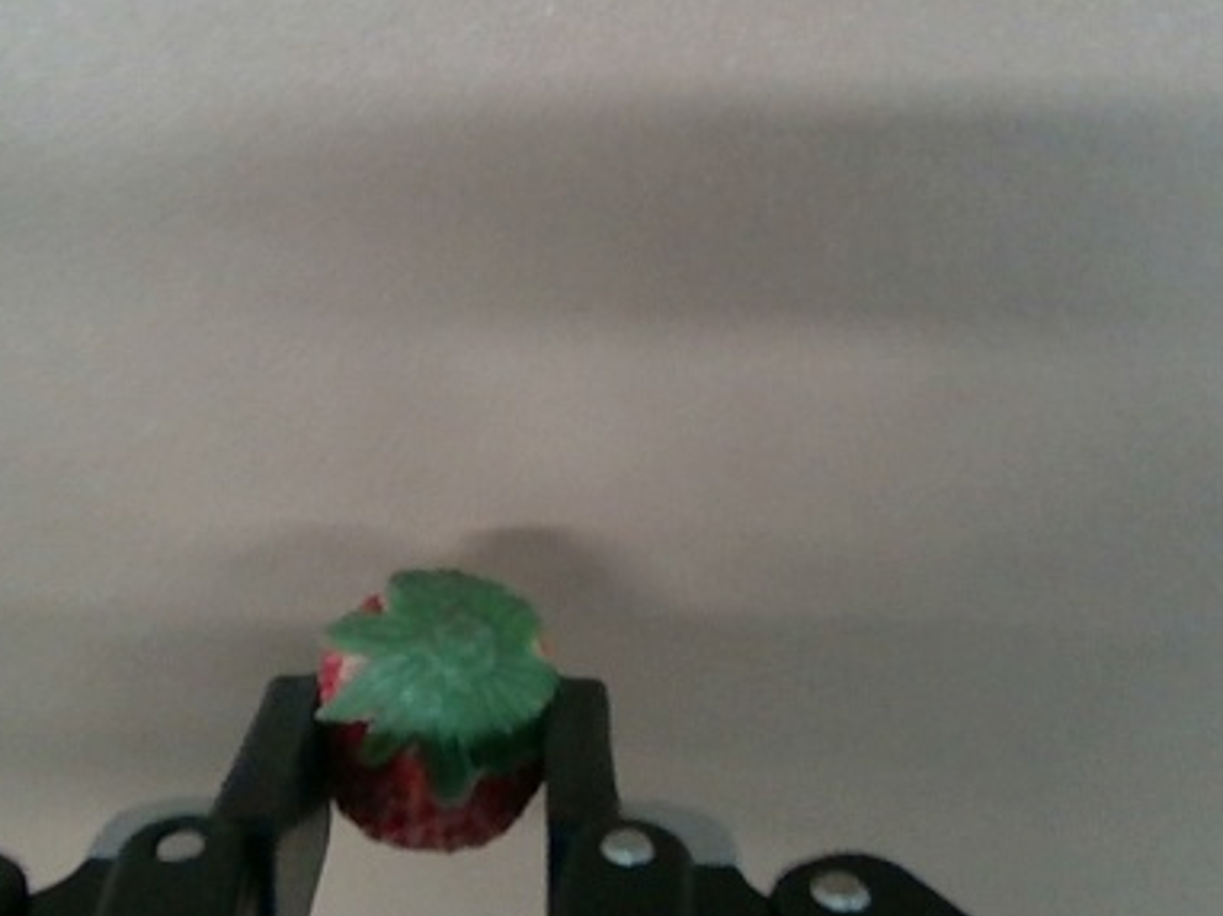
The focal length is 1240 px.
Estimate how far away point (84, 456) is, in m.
0.179
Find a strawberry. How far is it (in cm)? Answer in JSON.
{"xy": [433, 680], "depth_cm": 14.2}
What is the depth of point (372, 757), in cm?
14.2
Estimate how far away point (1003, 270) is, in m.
0.170
